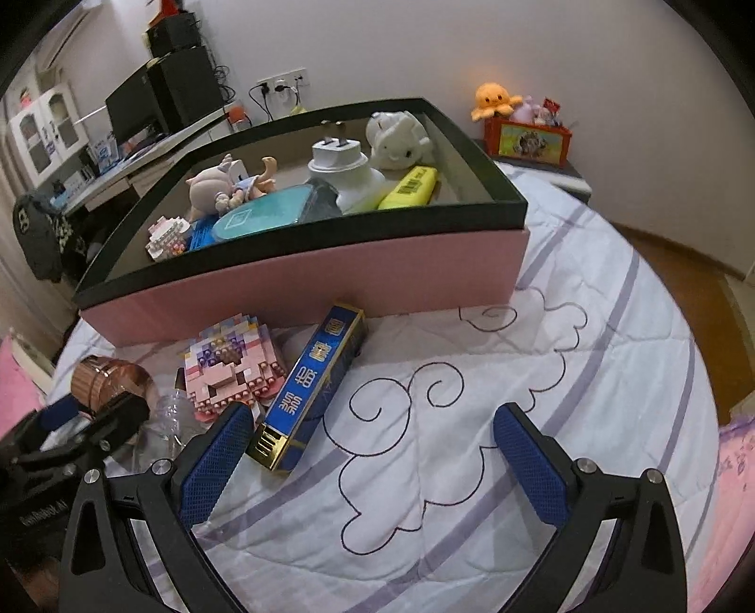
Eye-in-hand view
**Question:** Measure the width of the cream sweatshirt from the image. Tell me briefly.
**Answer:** The camera can't see the cream sweatshirt from here.

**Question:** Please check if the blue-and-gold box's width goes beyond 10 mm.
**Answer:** Yes

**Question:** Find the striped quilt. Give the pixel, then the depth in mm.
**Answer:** x=472, y=425, 109 mm

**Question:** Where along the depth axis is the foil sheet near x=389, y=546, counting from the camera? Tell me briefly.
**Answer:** The camera can't see the foil sheet from here.

